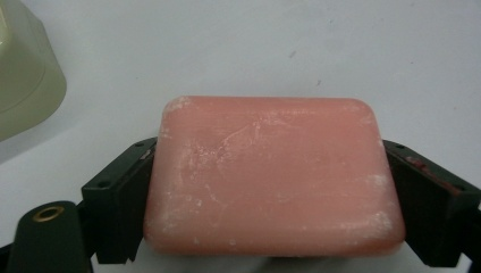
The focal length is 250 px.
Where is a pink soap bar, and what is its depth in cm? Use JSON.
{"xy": [272, 184], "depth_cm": 6.4}
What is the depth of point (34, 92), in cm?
10.7
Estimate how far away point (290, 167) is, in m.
0.07
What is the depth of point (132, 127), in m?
0.11
